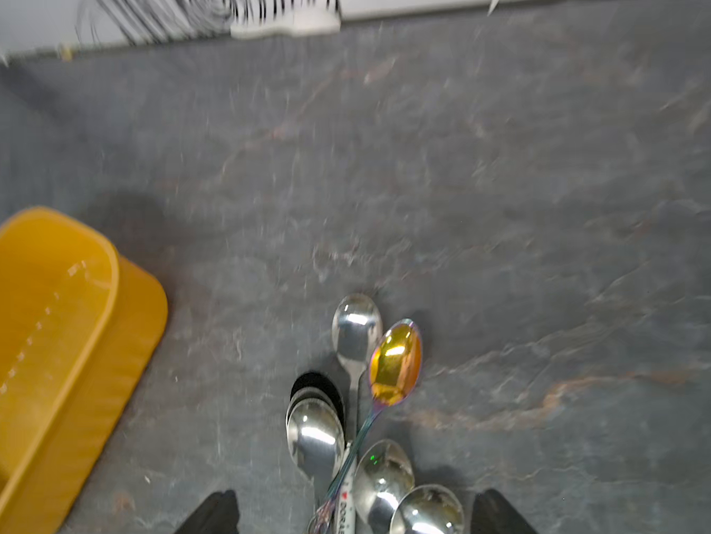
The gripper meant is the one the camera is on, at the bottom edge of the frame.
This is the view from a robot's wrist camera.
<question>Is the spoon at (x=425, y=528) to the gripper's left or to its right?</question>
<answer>Right.</answer>
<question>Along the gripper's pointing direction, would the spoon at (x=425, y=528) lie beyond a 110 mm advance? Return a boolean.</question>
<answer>False</answer>
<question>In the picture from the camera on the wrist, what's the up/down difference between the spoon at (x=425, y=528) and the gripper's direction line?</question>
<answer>Down: 109 mm.</answer>
